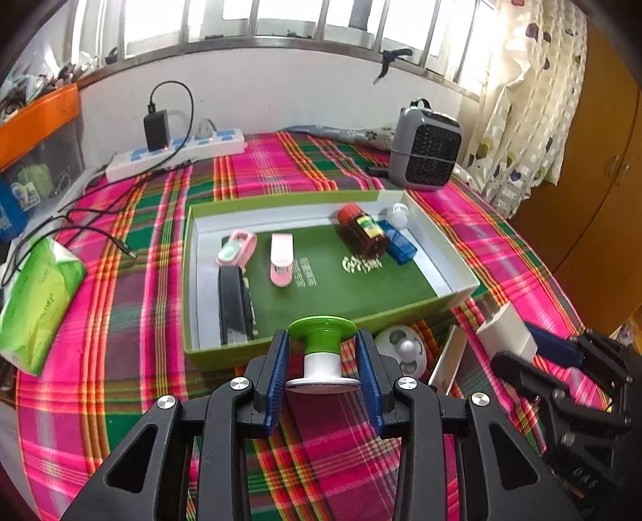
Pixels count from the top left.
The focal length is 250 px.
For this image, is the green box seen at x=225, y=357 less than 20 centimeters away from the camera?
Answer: yes
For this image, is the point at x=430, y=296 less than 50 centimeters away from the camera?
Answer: yes
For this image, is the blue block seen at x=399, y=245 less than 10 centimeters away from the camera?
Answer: no
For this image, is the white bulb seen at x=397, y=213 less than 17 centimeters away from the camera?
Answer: no
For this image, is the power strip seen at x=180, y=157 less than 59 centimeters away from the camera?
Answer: yes
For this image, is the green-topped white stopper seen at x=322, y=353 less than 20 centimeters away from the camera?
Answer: yes
